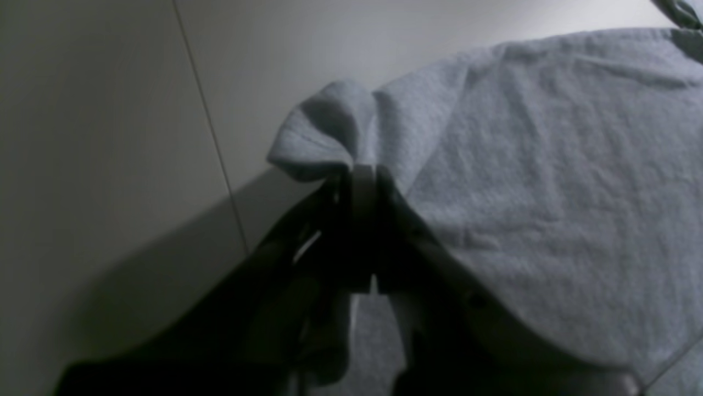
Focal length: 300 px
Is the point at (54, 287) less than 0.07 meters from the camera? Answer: No.
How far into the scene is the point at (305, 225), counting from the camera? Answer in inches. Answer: 3.2 inches.
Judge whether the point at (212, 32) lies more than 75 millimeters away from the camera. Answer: Yes.
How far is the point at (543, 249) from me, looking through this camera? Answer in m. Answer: 0.189 meters.
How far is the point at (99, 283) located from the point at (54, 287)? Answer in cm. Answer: 2.0 centimeters.
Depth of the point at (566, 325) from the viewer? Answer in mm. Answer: 182 millimeters.
